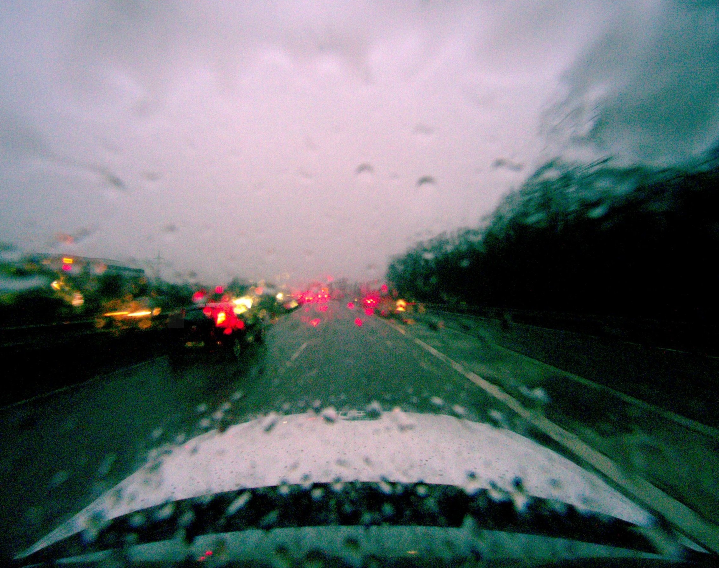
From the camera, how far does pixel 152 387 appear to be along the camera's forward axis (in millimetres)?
5596

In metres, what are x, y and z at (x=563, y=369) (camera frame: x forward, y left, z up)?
(6.07, -3.97, -1.65)

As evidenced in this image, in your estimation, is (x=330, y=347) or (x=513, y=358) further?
(x=330, y=347)

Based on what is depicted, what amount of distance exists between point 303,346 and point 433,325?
517 inches

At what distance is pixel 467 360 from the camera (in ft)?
22.1

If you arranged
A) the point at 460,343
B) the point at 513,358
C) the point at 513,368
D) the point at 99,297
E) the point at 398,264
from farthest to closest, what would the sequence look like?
1. the point at 99,297
2. the point at 398,264
3. the point at 460,343
4. the point at 513,358
5. the point at 513,368

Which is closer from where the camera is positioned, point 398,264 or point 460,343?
point 460,343

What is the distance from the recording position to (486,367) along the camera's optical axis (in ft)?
20.6

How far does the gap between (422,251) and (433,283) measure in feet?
7.67

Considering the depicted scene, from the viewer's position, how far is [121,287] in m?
27.1

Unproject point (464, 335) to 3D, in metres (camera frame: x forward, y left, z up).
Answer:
(10.95, -3.73, -1.82)

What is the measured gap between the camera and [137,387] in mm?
5618

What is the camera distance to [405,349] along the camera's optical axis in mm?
20798

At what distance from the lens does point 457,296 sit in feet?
96.7

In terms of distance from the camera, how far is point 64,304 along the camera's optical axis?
20911mm

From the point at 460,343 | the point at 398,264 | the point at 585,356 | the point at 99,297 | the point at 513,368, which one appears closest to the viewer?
the point at 513,368

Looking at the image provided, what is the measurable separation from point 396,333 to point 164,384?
16.5 meters

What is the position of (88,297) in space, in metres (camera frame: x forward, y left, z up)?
(23.22, 20.85, -1.03)

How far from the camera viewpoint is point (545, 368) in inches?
248

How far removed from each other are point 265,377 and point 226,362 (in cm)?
167

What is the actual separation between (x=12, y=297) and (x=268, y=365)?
5933 centimetres

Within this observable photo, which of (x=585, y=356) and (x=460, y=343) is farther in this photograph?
(x=460, y=343)

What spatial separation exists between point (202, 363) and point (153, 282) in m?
32.3
